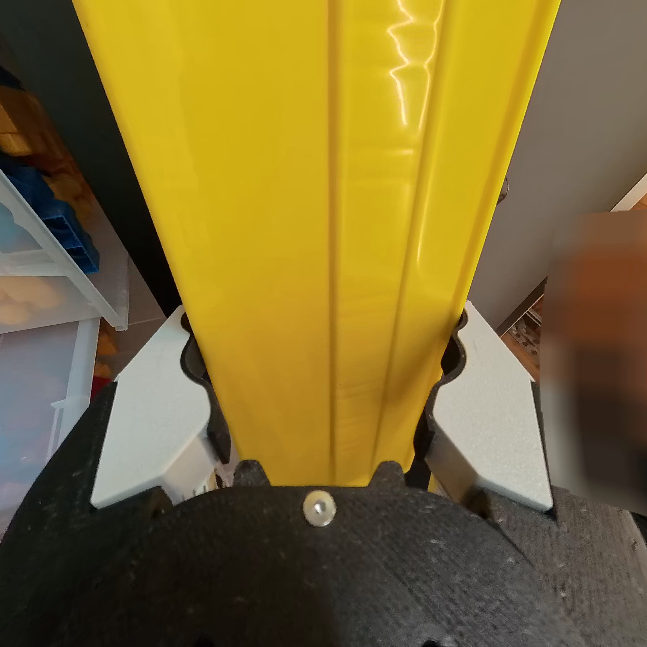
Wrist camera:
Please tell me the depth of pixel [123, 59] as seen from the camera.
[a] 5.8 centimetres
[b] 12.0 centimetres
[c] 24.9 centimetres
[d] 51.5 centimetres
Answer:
a
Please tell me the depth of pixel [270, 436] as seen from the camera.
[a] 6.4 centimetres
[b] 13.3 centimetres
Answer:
b
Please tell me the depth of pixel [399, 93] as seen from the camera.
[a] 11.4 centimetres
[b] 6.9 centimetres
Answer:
b
